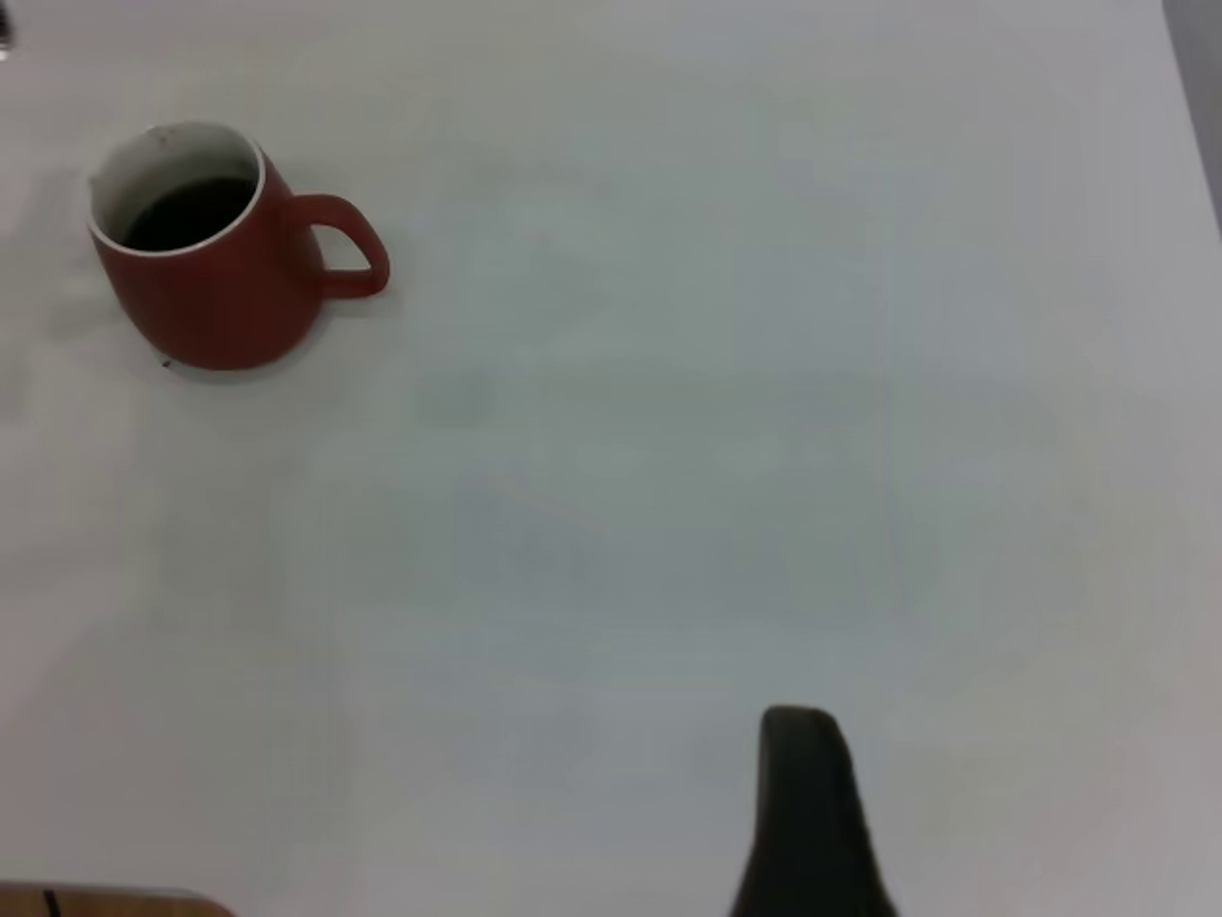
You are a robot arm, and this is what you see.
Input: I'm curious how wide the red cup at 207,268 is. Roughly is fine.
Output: 9 cm
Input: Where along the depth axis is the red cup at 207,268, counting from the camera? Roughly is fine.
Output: 50 cm
